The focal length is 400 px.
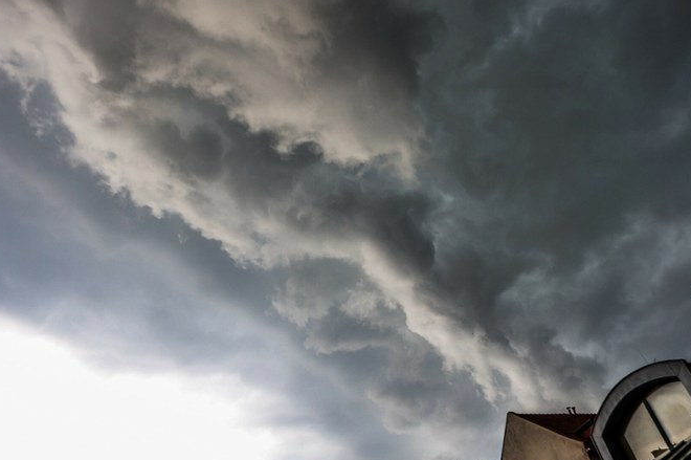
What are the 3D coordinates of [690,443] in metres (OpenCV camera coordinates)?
(8.42, 5.11, 8.95)

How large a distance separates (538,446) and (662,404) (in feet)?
27.3

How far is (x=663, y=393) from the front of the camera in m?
12.5

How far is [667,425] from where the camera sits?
12308 millimetres

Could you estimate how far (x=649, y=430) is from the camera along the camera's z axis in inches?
508

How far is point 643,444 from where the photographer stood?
43.2 feet

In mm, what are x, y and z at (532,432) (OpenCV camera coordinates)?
(9971, 10402, 19748)

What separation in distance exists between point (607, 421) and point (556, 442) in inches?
193

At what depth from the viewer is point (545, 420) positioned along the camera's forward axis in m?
21.1

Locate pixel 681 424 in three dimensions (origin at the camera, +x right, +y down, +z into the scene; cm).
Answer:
(1088, 619, 1190)

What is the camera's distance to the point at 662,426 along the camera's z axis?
12.5 meters

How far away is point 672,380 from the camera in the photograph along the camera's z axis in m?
12.2

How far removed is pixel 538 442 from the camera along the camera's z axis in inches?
755

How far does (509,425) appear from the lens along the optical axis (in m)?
21.9
